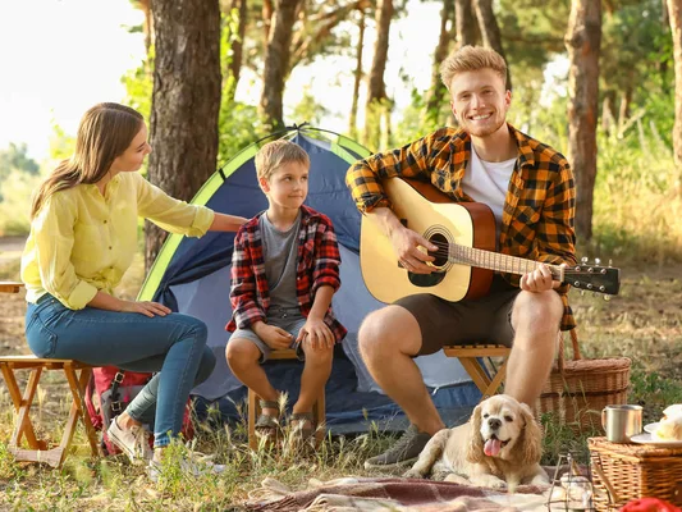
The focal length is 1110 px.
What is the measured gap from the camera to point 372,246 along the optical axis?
490cm

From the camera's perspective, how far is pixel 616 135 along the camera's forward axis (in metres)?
13.1

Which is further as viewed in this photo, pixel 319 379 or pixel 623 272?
pixel 623 272

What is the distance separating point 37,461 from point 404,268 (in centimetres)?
169

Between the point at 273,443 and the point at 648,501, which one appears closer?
the point at 648,501

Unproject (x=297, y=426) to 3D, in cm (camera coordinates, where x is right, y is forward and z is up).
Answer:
(-17, 436, -67)

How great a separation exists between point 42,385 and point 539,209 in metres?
3.57

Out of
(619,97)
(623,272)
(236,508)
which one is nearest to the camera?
(236,508)

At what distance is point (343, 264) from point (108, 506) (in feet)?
7.68

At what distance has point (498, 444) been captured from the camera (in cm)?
376

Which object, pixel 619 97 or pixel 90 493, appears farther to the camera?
pixel 619 97

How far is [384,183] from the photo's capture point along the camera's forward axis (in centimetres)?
491

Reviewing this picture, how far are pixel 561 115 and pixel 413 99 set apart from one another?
5.11 m

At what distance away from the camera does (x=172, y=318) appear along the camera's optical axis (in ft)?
14.1

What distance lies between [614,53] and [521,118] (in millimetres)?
12384

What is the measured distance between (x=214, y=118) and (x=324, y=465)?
2.93 metres

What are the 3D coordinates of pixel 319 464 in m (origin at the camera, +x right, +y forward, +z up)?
(-0.08, 4.27, -0.80)

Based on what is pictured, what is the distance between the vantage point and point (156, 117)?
6520mm

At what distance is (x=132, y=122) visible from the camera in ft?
14.2

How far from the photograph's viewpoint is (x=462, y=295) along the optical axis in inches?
173

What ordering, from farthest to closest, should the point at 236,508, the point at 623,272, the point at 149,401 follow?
the point at 623,272, the point at 149,401, the point at 236,508

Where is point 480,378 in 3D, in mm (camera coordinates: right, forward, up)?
(588, 4660, -515)

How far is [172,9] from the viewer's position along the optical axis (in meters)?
6.45
